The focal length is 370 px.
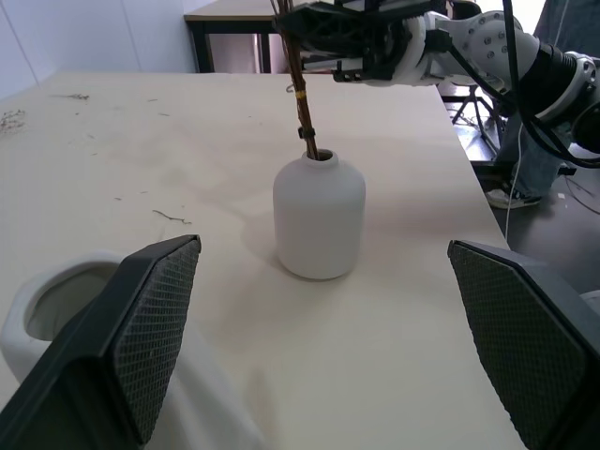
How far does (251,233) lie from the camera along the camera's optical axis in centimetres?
34.7

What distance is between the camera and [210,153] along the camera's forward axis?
483mm

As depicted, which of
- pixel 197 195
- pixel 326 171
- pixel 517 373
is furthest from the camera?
pixel 197 195

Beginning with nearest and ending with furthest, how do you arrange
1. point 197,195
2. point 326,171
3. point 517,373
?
point 517,373
point 326,171
point 197,195

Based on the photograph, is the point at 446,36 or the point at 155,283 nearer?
the point at 155,283

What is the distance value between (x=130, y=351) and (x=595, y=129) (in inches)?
15.65

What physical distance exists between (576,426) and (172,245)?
0.087 meters

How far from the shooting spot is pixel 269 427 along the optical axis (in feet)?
0.681

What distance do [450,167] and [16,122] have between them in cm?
65.5

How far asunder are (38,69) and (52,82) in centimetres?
3.7

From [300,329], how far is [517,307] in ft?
0.656

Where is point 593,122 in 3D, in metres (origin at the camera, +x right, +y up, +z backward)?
(0.254, 0.090, -0.315)

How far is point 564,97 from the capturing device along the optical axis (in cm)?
31.4

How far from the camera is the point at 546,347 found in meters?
0.065

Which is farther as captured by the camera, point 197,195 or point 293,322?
point 197,195

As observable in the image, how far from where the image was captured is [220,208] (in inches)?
15.07

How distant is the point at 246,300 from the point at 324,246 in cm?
7.3

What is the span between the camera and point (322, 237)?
0.266 m

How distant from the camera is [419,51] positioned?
278 mm

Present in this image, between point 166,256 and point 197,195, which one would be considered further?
point 197,195

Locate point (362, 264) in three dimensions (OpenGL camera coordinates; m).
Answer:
(0.052, -0.032, -0.307)

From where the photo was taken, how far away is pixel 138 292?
6.7cm

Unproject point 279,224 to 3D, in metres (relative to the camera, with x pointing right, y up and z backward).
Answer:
(-0.015, 0.001, -0.280)
